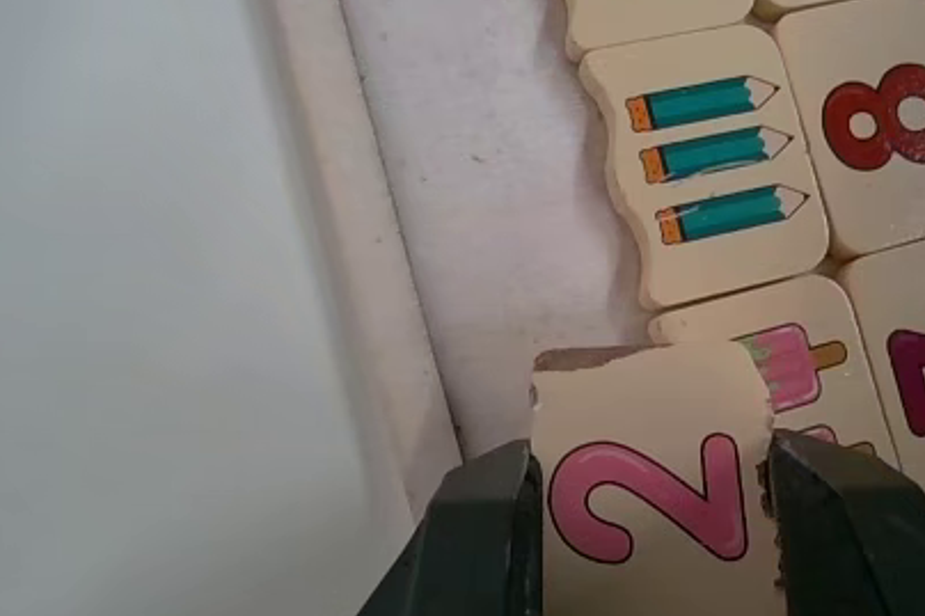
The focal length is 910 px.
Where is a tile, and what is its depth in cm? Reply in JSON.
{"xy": [903, 154], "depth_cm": 12.7}
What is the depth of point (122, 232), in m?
0.11
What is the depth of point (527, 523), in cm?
8.2
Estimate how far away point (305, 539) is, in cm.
11.4
